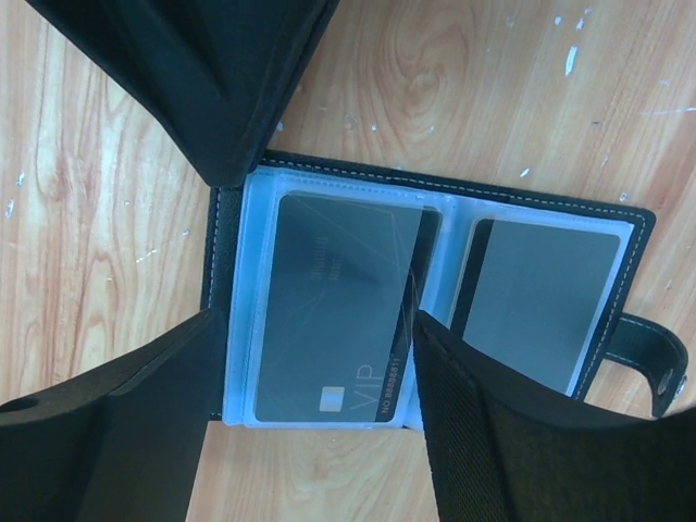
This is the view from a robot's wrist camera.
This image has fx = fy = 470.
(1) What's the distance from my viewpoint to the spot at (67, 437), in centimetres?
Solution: Maybe 6.2 centimetres.
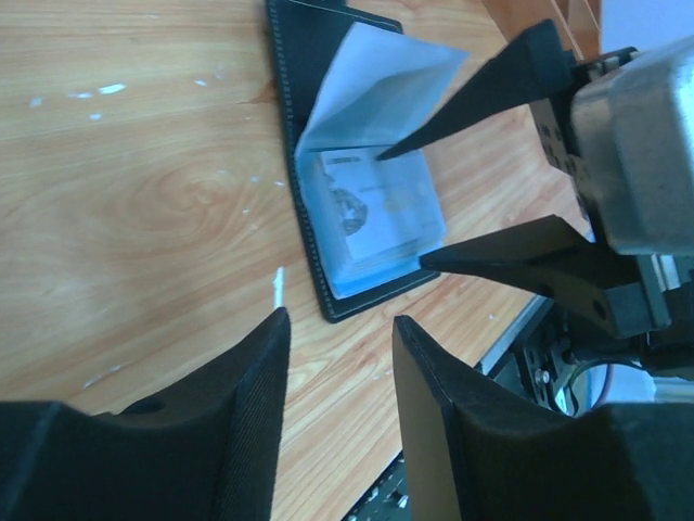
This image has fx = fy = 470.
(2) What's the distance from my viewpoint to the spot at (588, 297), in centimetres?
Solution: Maybe 17.4 centimetres.
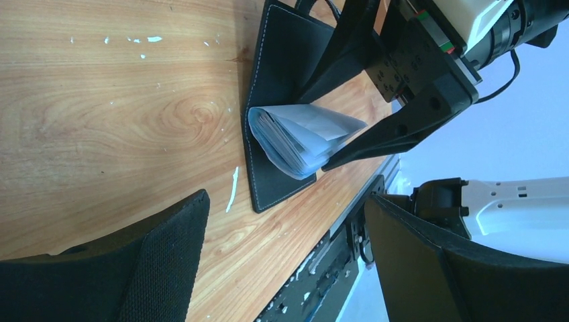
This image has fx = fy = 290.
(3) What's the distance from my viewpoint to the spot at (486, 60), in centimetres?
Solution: Maybe 19.8 centimetres.
